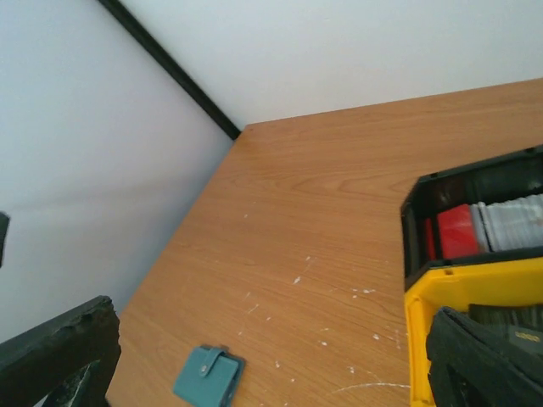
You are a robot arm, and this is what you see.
### Which way should you move, and how far in each direction, so you point directly at the card holder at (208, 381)?
3.7 inches to the left and 14.5 inches down to line up with the card holder.

### How far must the jaws travel forward to reach the level of the card holder?
Around 8.8 inches to go.

